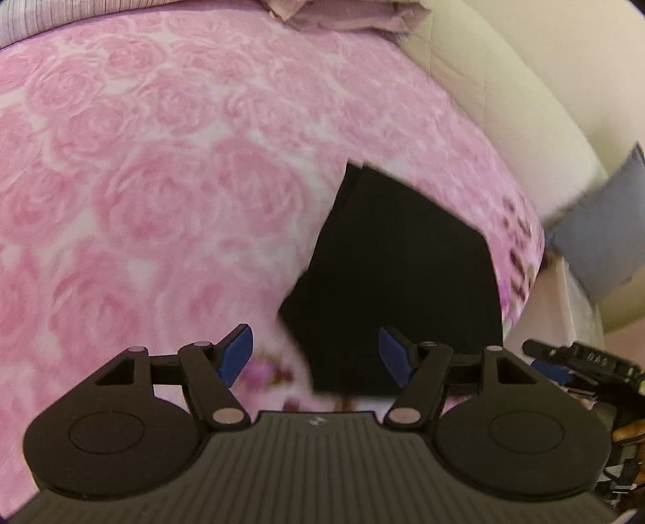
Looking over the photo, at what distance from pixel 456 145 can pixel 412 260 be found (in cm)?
43.8

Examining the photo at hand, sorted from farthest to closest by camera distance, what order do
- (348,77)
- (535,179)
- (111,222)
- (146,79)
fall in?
(535,179) > (348,77) > (146,79) > (111,222)

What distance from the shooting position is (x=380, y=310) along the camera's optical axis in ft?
0.806

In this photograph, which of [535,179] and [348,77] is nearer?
[348,77]

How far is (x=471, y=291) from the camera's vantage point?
310 millimetres

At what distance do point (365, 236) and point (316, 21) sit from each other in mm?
610

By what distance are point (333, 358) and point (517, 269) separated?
0.436 meters

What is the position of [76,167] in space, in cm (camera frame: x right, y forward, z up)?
(-24.1, 21.7, 9.3)

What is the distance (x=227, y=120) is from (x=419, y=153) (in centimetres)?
32.6

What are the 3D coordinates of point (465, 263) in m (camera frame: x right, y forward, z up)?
(0.173, 0.324, -0.004)

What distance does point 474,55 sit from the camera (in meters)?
0.613

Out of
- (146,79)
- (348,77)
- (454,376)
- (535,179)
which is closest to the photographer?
(454,376)

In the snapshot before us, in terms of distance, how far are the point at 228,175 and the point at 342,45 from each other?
51.3 cm

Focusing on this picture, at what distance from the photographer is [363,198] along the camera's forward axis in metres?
0.274

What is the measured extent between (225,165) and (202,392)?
0.891ft

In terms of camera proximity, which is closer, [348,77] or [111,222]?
[111,222]

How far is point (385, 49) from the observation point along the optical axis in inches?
26.35

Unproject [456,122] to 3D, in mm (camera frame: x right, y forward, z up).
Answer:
(343, 632, 340)

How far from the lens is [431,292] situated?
27.8 centimetres

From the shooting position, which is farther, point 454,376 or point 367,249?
point 367,249

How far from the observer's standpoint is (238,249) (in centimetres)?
26.2

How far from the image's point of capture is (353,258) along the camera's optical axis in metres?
0.245

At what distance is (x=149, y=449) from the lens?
4.5cm
